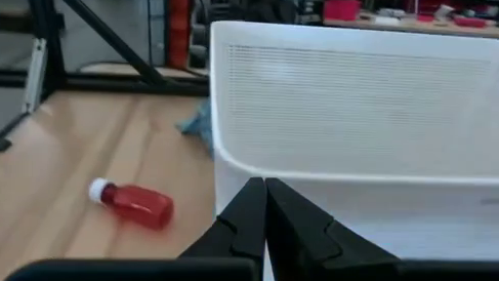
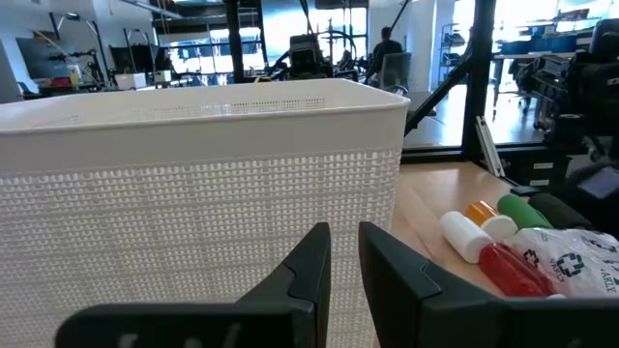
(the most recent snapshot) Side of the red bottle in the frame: right.
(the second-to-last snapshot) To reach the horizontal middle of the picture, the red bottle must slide right.
